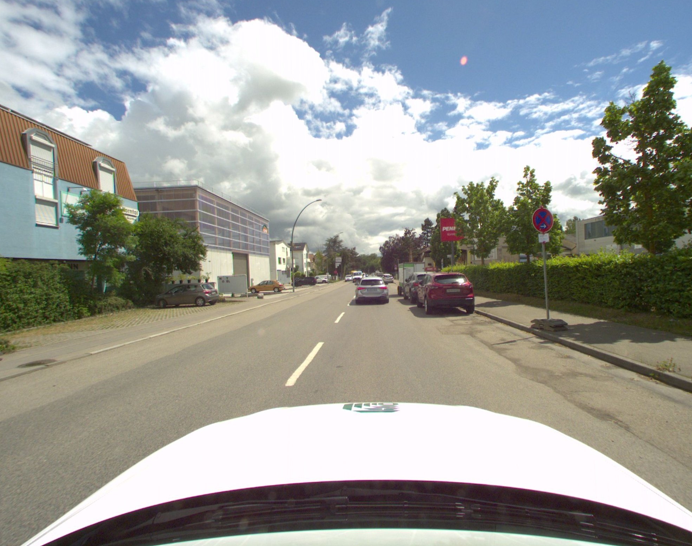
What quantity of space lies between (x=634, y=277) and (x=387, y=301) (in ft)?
35.8

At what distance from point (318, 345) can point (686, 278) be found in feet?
26.7

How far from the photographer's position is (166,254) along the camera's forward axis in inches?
946

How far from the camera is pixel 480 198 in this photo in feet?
68.8

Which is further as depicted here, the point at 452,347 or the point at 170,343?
the point at 170,343

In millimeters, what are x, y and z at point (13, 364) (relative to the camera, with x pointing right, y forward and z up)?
(-6955, 7587, -1907)

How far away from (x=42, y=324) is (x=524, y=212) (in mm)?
22699

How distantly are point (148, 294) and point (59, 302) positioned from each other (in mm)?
6520

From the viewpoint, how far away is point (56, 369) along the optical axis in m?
7.00

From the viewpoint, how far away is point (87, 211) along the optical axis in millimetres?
19241

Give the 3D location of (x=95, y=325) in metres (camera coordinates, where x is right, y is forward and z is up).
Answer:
(-10.92, 15.61, -2.26)

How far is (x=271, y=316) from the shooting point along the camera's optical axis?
1447 cm

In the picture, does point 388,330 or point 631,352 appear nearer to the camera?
point 631,352

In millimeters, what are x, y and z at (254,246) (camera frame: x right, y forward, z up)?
(-14727, 56381, 4236)

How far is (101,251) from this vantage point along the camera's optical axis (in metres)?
19.4

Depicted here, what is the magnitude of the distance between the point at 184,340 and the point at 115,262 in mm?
13344

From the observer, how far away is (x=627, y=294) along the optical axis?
875 cm

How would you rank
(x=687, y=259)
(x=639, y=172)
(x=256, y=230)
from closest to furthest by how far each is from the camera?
(x=687, y=259) → (x=639, y=172) → (x=256, y=230)

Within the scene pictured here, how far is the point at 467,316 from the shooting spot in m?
11.7

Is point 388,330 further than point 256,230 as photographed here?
No

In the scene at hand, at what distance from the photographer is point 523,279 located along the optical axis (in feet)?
48.7

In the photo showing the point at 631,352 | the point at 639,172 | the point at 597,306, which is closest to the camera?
the point at 631,352

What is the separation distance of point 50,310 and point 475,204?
2361 centimetres
